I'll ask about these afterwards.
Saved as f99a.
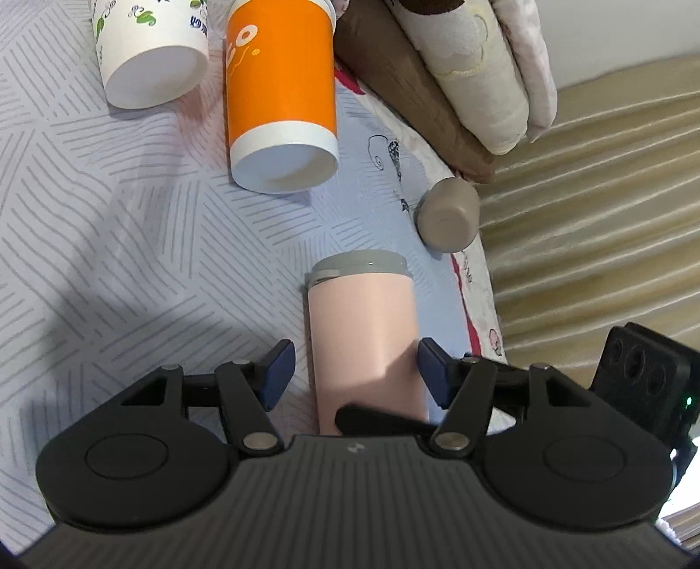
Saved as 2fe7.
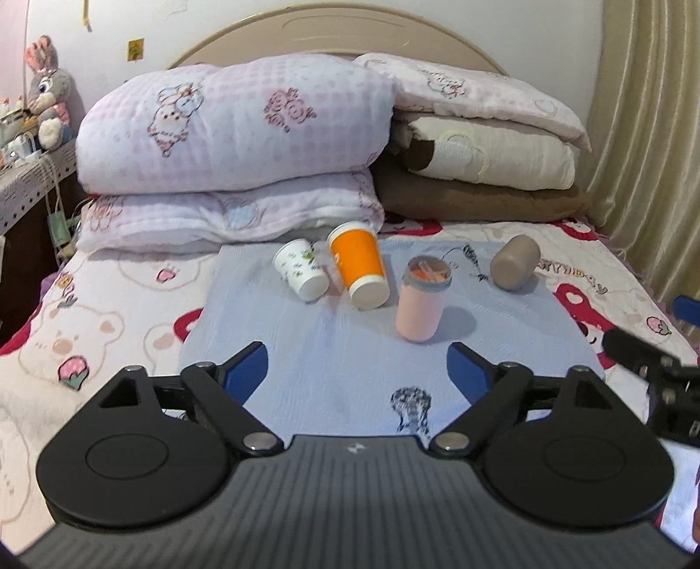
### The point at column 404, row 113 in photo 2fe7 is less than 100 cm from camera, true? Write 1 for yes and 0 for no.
1

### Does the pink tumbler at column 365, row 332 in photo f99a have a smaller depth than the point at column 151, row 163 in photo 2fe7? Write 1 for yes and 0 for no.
1

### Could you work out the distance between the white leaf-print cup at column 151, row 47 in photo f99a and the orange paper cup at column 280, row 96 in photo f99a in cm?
7 cm

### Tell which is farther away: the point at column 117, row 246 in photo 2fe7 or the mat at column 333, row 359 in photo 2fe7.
The point at column 117, row 246 in photo 2fe7

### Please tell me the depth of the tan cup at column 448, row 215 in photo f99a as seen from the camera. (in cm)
36 cm

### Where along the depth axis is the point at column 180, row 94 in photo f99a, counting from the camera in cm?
13 cm

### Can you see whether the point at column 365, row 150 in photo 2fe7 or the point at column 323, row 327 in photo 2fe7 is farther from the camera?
The point at column 365, row 150 in photo 2fe7

